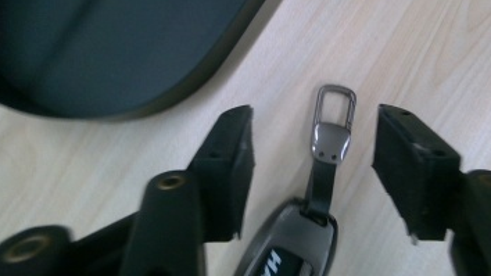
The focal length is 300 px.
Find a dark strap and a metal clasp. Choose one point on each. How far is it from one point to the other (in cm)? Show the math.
Dark strap: pixel (321, 182), depth: about 15.3 cm
Metal clasp: pixel (332, 133), depth: about 15.8 cm
Gap across the image: about 2.5 cm
Depth gap = 15.8 - 15.3 = 0.5 cm
Distance = sqrt(gap across the image^2 + depth gap^2) = sqrt(2.5^2 + 0.5^2) = 2.5 cm
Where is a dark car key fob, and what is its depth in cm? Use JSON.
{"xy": [290, 251], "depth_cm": 14.3}
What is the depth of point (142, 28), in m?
0.168
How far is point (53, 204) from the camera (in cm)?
15.8
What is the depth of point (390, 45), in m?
0.174
